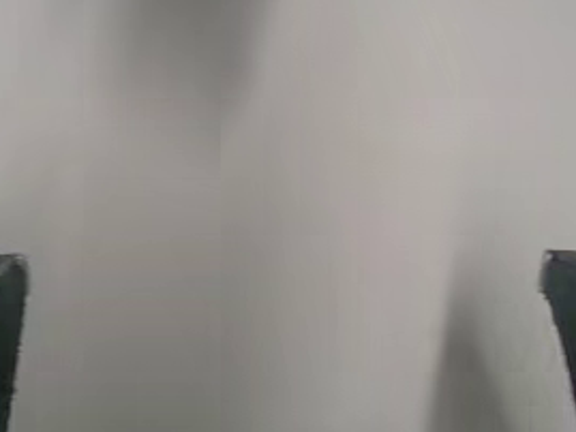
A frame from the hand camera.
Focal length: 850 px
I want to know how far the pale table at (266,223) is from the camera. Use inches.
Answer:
5 in
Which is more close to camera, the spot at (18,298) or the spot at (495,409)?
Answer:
the spot at (18,298)
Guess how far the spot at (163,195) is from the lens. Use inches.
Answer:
5 in
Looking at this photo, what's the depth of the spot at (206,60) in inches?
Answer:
6 in
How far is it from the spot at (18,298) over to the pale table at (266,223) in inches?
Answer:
2 in
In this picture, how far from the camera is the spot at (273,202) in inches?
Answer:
5 in
